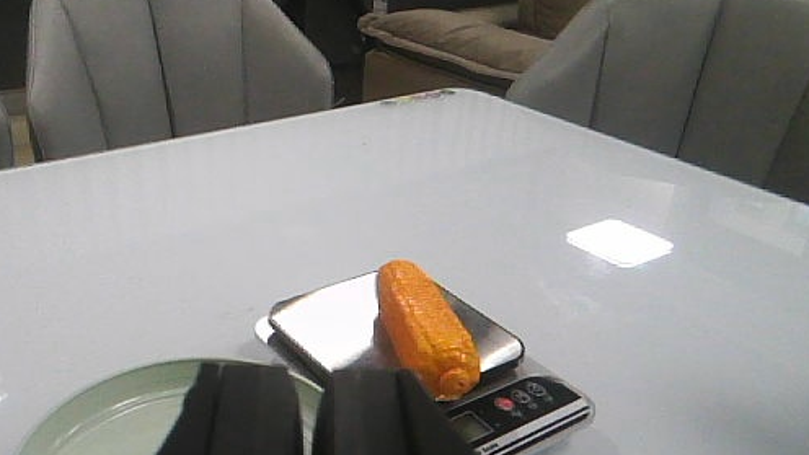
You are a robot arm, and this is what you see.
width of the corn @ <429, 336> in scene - 4.3 centimeters
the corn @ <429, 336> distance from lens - 47.6 centimeters
